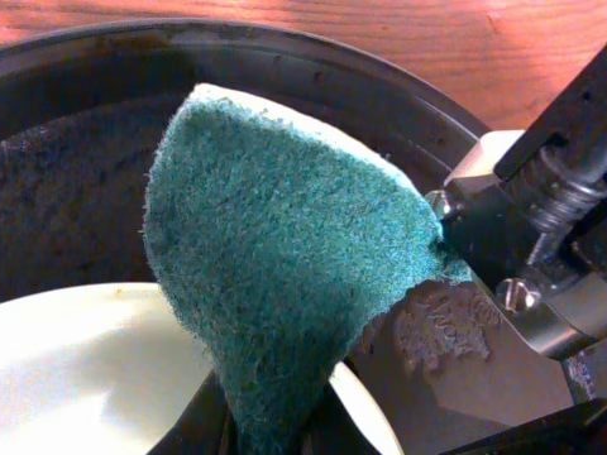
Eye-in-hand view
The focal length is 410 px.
Where along the depth axis is the green sponge at pixel x=276, y=253, counting from the camera? Round it. Don't use digits.
Seven centimetres.

If I'm looking through this camera, how far away is the tray at pixel x=9, y=190? Round it. Don't use digits.
Eleven centimetres.

Need to know the nearer one: the spot at x=318, y=365 or the spot at x=428, y=292.
The spot at x=318, y=365.

How far does the camera sit from the spot at x=454, y=316? Round it. Don't use digits.
Nineteen centimetres.

